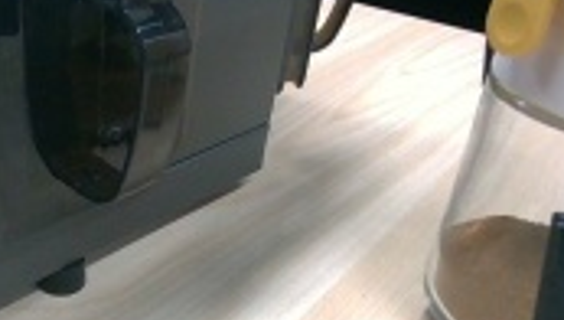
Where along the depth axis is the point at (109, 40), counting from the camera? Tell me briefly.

It's 6.5 in away.

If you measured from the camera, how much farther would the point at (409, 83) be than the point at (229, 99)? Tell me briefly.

About 7.5 in further away.

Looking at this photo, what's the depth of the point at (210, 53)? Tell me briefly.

9.1 in from the camera.

